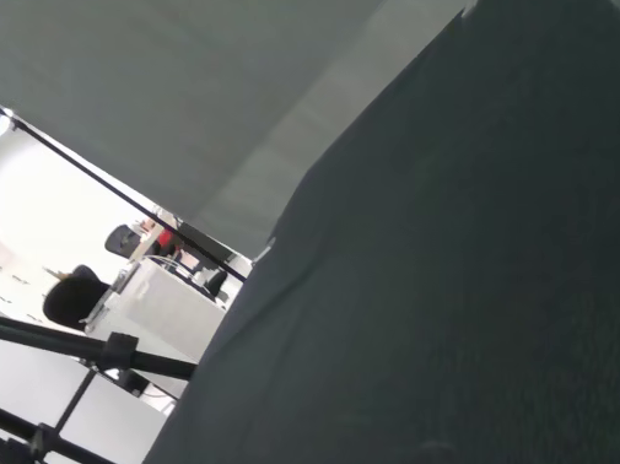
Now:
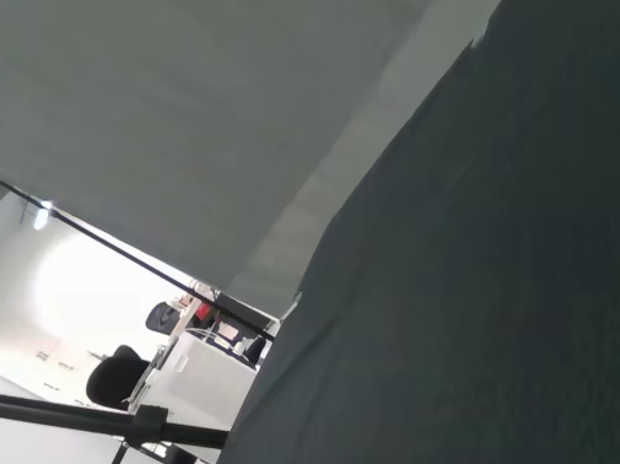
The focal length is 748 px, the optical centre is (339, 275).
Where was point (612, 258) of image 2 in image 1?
[567, 256]
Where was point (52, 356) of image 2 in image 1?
[5, 268]
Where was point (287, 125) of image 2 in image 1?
[269, 62]
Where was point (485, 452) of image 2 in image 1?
[443, 410]
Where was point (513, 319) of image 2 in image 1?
[477, 297]
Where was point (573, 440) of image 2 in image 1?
[518, 408]
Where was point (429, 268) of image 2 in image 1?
[404, 236]
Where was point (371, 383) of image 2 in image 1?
[342, 337]
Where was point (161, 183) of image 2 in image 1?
[135, 107]
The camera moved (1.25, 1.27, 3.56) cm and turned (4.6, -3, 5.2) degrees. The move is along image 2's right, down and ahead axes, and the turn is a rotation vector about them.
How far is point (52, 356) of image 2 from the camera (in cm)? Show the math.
Match in image 1: (5, 268)
Lens distortion: small
Corrected for the turn = (5, 268) rotated by (-4.6, 3, -5.2) degrees = (53, 356)
Disparity in x = 53 - 52 = 1 px, too small to triangulate
Depth: about 838.0 cm
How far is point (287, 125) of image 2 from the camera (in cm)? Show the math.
Match in image 1: (269, 62)
Lens distortion: small
Corrected for the turn = (269, 62) rotated by (-4.6, 3, -5.2) degrees = (293, 132)
Disparity in y = 132 - 125 = 7 px, too small to triangulate
Depth: about 198.9 cm
